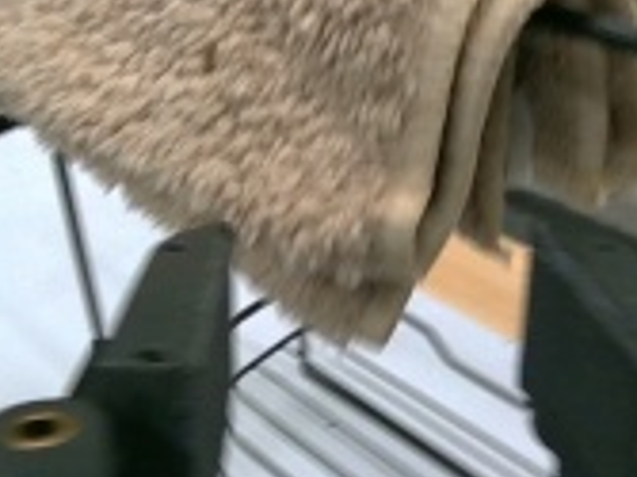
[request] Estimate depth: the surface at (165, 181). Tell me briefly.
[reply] The z-distance from the camera to the surface at (165, 181) is 15.1 centimeters.
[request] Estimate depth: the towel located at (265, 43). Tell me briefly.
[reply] The z-distance from the camera to the towel located at (265, 43) is 14.5 centimeters.
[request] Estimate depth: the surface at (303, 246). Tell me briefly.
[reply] The z-distance from the camera to the surface at (303, 246) is 13.8 centimeters.
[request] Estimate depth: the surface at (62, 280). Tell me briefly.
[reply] The z-distance from the camera to the surface at (62, 280) is 49.1 centimeters.
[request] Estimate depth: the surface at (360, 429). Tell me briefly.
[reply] The z-distance from the camera to the surface at (360, 429) is 39.7 centimeters.
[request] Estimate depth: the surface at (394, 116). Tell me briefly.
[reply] The z-distance from the camera to the surface at (394, 116) is 13.2 centimeters.
